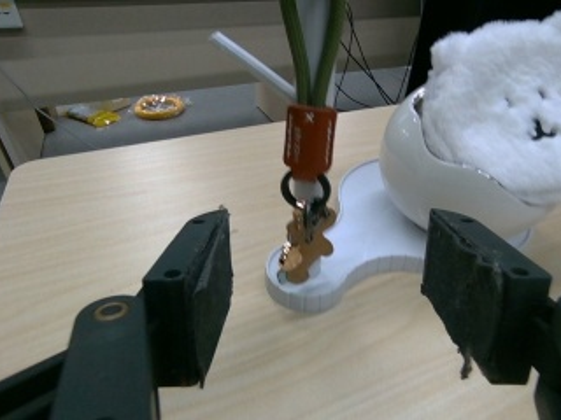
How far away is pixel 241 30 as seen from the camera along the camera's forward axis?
5.015ft

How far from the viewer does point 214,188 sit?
1.258ft

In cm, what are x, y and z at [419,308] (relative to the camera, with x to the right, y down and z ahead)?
(9.6, 6.8, 25.5)

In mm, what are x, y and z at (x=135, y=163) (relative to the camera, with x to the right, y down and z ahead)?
(-159, -51, 427)

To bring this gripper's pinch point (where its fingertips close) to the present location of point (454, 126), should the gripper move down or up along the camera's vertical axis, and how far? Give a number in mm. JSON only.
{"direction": "up", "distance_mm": 60}

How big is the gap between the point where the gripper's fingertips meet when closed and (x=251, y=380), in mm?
139

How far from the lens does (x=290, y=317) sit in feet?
0.82

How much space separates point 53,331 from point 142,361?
0.760 feet

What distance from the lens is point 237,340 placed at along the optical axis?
0.24 metres

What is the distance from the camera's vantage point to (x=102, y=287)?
0.28m

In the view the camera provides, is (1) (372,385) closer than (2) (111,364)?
No

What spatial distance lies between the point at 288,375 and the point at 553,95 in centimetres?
25.6

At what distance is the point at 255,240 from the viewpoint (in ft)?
1.04

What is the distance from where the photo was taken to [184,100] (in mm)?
2408

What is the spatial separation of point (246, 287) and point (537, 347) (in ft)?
0.72

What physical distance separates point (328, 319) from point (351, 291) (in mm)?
31

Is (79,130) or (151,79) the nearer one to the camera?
(151,79)

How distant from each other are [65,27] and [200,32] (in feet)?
1.50

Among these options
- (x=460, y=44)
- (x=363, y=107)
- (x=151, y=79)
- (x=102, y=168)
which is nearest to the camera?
(x=460, y=44)

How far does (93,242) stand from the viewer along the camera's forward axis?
0.32 m

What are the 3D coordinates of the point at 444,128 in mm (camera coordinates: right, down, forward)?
(104, -52, 236)

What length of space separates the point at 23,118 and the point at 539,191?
1.95 metres

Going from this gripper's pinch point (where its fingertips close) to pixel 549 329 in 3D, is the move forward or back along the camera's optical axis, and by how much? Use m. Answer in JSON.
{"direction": "back", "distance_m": 0.049}

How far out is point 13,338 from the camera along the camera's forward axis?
0.788 feet

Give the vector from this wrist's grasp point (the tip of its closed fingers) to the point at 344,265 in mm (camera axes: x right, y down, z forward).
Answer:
(31, 32, 159)

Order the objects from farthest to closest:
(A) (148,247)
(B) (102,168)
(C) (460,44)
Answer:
(B) (102,168) → (A) (148,247) → (C) (460,44)

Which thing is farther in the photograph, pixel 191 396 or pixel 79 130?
pixel 79 130
